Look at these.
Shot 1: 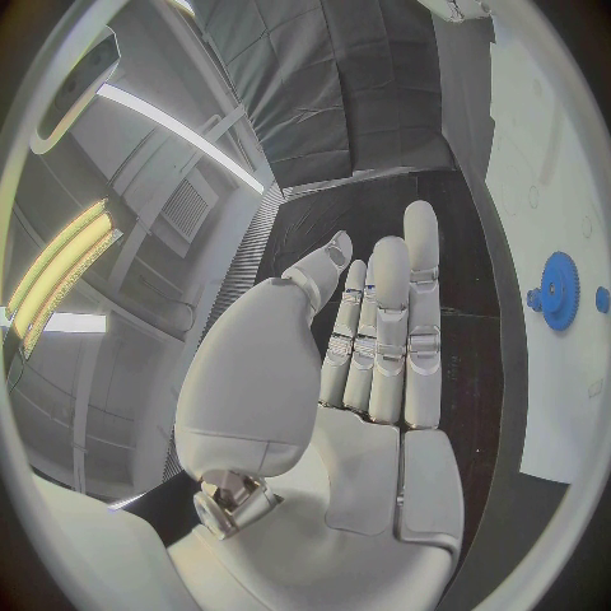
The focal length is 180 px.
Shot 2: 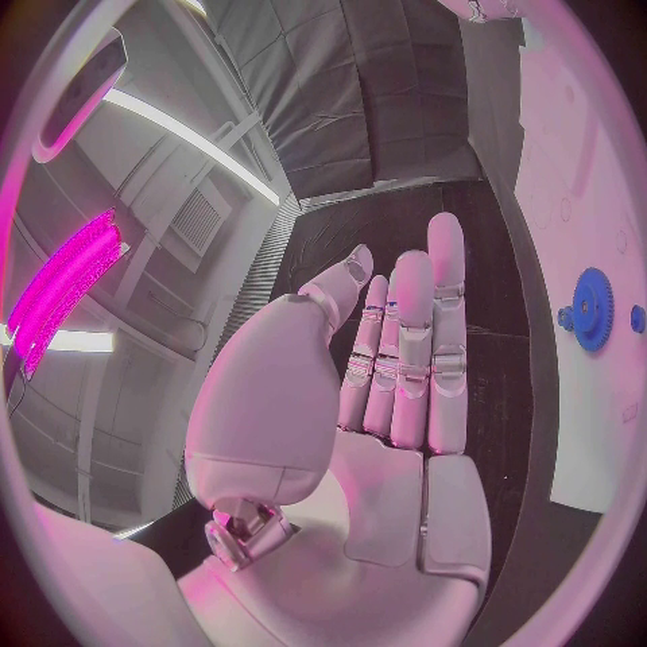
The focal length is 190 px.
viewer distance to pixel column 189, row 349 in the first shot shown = 4.6 ft
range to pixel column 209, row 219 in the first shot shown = 5.2 ft
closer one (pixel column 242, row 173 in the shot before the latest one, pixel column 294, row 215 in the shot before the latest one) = pixel column 294, row 215 in the shot before the latest one
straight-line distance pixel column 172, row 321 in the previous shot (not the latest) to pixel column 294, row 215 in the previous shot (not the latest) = 4.5 ft
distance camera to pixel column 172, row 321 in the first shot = 4.4 ft
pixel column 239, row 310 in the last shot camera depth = 4.2 ft
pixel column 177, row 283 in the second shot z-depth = 4.3 ft
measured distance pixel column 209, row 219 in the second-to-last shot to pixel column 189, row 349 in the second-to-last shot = 3.6 ft
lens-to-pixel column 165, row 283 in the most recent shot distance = 4.1 ft
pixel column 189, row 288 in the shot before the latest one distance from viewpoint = 4.7 ft
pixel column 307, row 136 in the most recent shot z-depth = 3.1 ft
